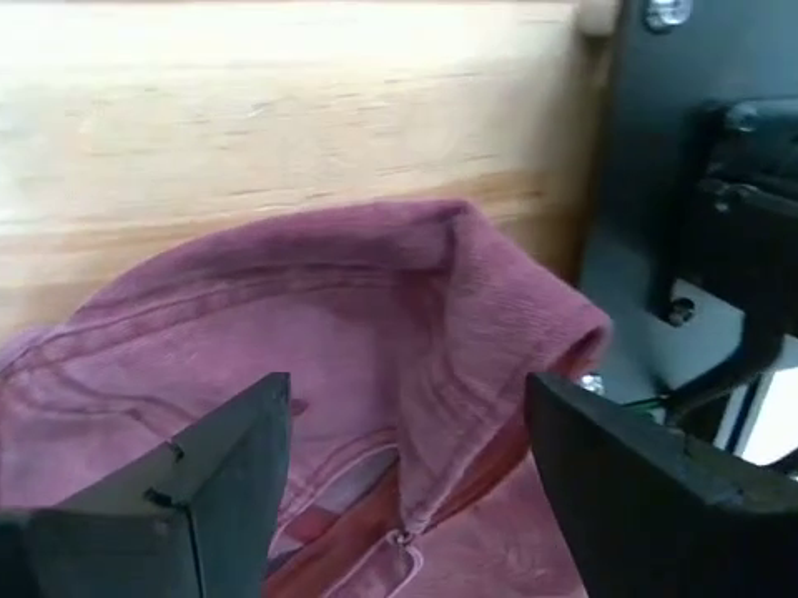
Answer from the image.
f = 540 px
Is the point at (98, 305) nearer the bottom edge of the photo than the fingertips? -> No.
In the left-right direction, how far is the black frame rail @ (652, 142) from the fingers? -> It's 6.5cm to the right.
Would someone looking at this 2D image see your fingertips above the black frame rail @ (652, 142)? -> No.
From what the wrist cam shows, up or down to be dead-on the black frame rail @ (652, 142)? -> That's a move up.
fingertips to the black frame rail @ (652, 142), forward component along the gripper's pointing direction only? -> Around 5.2cm forward.
